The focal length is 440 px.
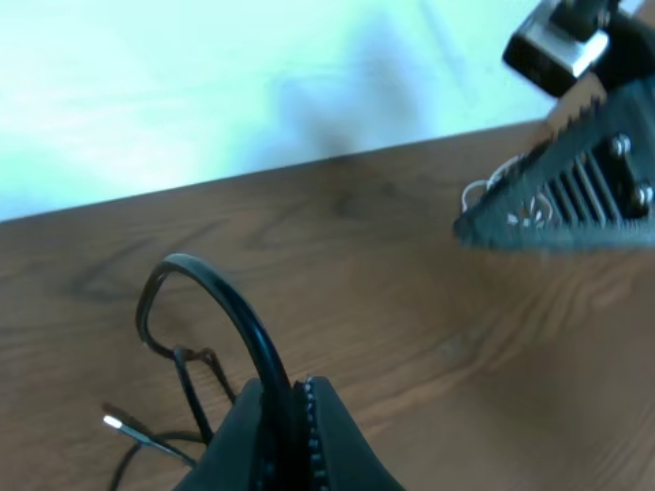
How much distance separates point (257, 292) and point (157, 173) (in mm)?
184

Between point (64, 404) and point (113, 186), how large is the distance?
240 mm

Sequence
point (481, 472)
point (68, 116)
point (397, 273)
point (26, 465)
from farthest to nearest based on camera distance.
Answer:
point (397, 273), point (481, 472), point (68, 116), point (26, 465)

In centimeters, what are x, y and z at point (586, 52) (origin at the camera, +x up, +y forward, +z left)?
(9.4, 22.5, -12.5)

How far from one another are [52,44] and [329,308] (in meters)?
0.366

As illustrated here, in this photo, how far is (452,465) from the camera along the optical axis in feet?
1.465

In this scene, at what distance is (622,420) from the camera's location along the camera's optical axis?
0.545m

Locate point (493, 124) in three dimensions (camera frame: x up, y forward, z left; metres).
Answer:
(0.221, 0.838, -0.301)

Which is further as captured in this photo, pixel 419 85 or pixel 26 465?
pixel 419 85

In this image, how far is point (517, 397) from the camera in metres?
0.517

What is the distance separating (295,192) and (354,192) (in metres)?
0.087

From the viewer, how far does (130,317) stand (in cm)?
42.8

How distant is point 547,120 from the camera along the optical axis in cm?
91.8

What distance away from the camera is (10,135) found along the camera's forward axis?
0.375 meters

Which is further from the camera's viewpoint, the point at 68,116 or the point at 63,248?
the point at 63,248

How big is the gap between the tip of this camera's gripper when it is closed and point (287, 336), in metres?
0.384

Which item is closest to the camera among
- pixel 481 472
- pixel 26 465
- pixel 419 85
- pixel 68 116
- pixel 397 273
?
pixel 26 465

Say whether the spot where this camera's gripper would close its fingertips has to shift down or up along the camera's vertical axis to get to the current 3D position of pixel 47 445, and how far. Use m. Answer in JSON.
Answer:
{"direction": "down", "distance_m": 0.132}

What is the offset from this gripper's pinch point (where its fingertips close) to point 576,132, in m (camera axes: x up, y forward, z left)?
(0.080, 0.095, -0.111)

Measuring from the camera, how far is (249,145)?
54.7cm

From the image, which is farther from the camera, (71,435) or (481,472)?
(481,472)

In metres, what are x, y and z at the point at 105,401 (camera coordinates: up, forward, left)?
(-0.140, 0.378, 0.198)

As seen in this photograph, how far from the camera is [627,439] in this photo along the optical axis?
0.530 m

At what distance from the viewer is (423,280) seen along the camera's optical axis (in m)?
0.577

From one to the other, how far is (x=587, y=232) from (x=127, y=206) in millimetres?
463

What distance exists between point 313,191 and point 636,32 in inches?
16.76

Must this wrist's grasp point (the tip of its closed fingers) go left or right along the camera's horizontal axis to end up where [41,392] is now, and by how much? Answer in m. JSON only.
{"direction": "left", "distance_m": 0.241}
